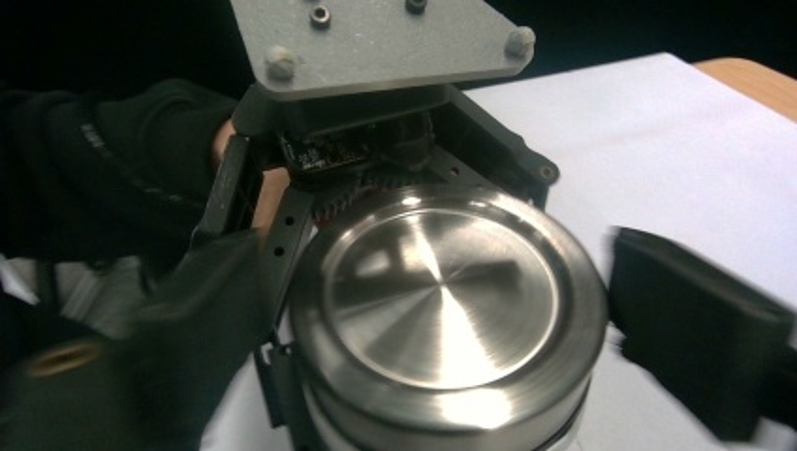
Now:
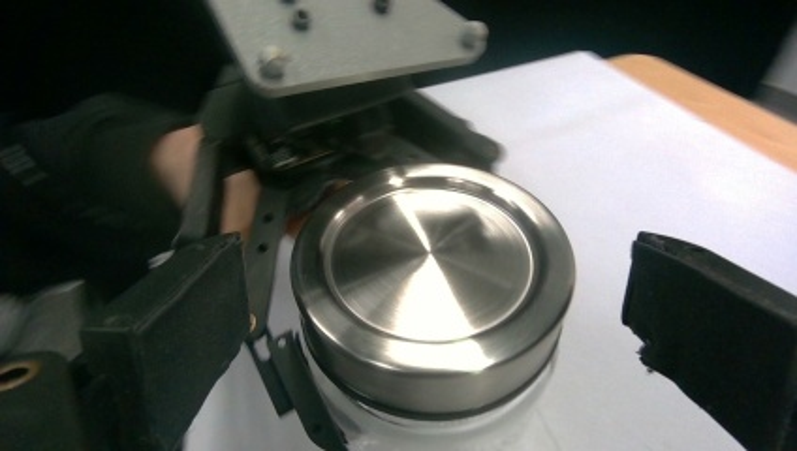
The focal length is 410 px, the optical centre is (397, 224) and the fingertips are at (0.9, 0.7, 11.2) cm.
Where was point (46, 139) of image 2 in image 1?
[118, 121]
